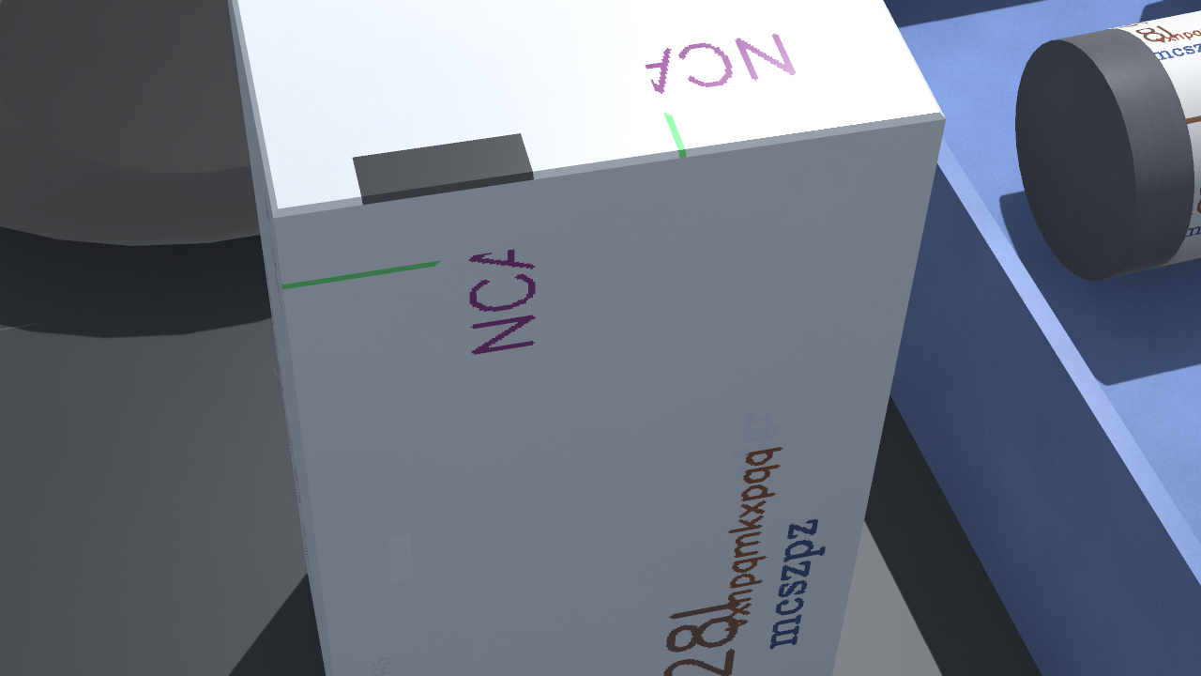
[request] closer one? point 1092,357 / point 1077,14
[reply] point 1092,357
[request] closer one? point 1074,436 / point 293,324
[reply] point 293,324
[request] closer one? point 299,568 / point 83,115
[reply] point 299,568
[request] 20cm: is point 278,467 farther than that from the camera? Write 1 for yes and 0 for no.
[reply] 1
